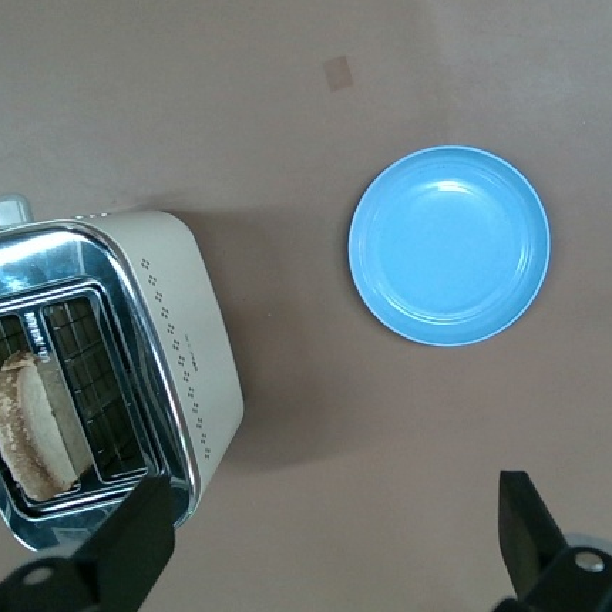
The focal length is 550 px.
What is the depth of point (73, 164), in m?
0.546
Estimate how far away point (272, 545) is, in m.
0.619
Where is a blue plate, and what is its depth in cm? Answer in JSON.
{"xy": [450, 231], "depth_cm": 55.5}
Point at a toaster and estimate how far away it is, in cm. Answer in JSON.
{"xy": [106, 295], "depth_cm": 38.5}
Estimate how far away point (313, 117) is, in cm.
54.3
